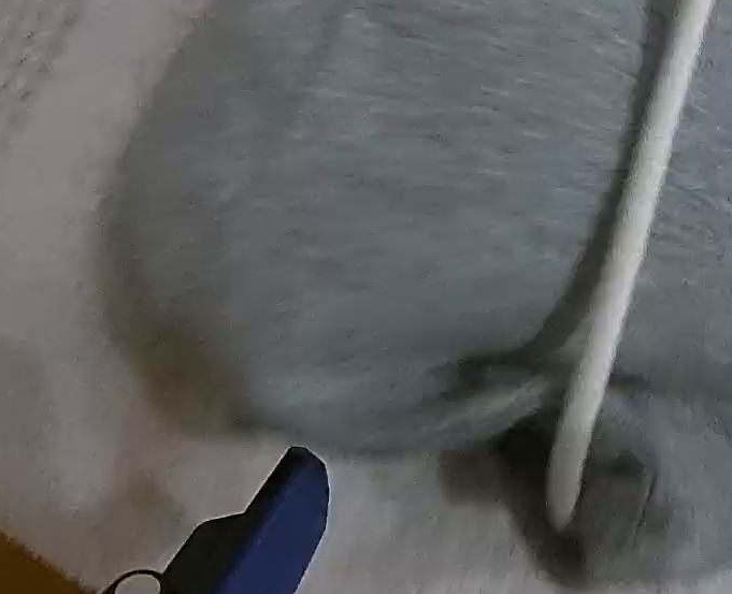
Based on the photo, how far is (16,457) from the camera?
16.3 cm

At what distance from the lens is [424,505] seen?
0.155 meters

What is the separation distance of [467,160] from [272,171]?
0.134 ft

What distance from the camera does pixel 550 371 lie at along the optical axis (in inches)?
5.28

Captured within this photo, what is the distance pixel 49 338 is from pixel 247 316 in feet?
0.220

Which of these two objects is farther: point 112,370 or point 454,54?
point 112,370

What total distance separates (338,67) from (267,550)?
0.311ft

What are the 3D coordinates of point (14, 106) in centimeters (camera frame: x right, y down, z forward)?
(-10.2, -5.0, 16.0)

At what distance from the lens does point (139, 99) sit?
0.156m

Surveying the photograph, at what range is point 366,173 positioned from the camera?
0.434 ft

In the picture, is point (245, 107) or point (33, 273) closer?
point (245, 107)

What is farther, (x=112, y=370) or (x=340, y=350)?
(x=112, y=370)

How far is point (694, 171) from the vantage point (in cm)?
12.8

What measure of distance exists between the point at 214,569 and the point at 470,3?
0.381ft

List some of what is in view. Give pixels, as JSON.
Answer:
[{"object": "thin white cord", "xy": [693, 20]}]

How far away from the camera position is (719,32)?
0.416 ft

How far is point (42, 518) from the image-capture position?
0.163 m

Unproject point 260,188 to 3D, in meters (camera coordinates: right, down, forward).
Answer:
(-0.023, -0.022, 0.137)
